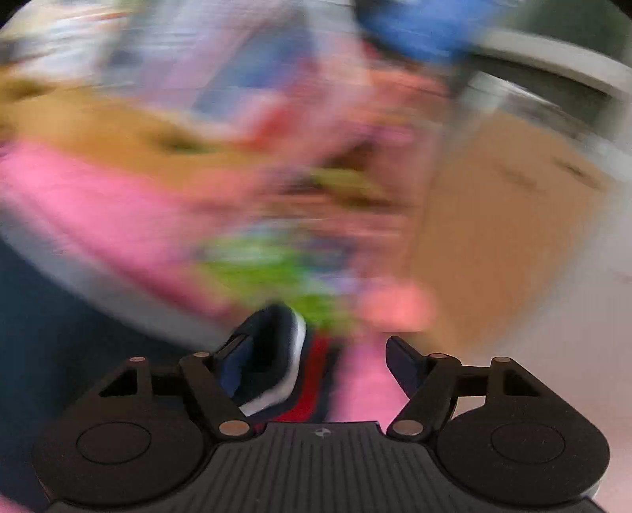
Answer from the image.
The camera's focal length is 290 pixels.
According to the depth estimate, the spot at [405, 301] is 237 mm from the camera.
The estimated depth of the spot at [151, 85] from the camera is 246 mm.
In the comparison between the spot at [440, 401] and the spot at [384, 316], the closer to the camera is the spot at [440, 401].
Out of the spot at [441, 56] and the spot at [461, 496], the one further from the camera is the spot at [441, 56].
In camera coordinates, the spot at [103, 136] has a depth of 227 mm.
